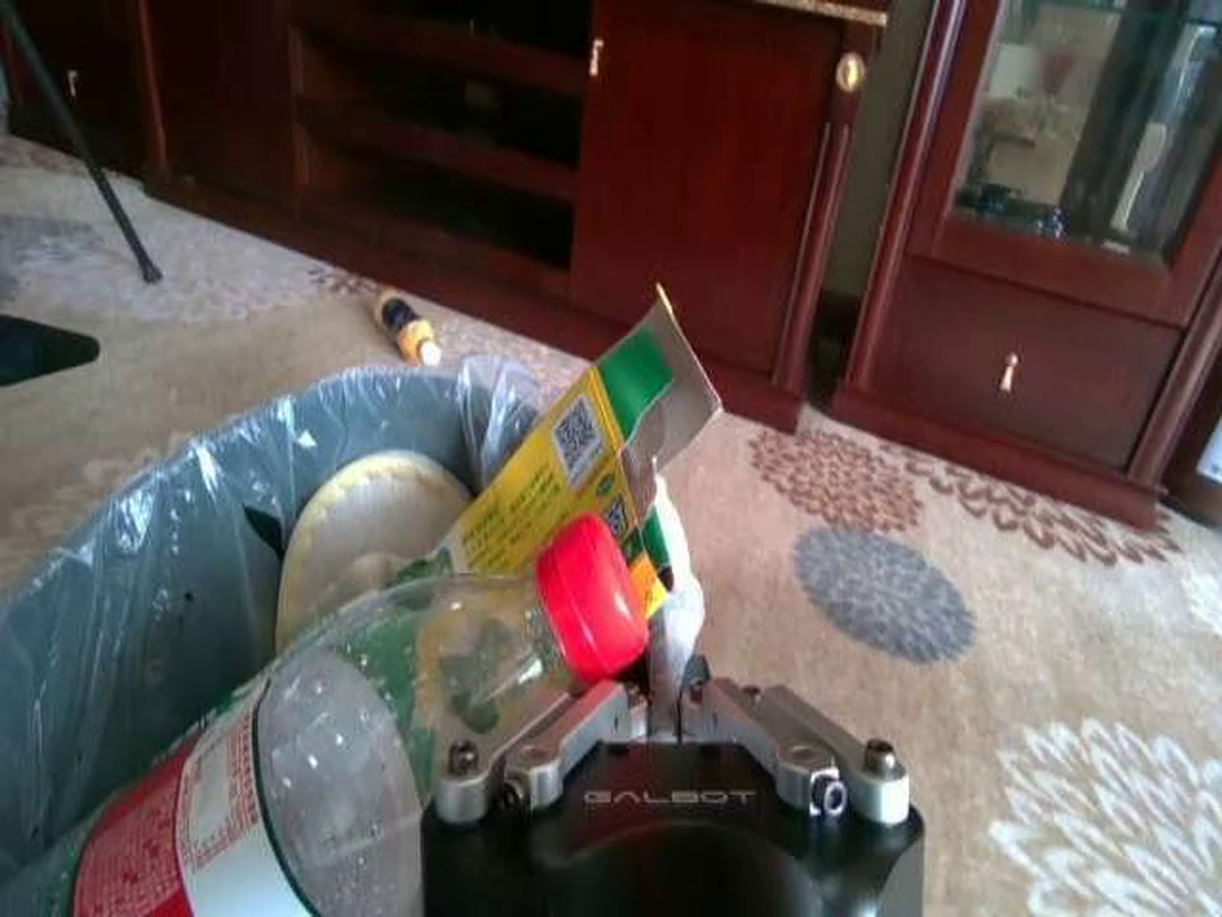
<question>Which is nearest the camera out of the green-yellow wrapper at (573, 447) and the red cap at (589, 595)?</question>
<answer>red cap</answer>
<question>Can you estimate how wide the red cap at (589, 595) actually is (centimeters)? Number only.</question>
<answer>2.3</answer>
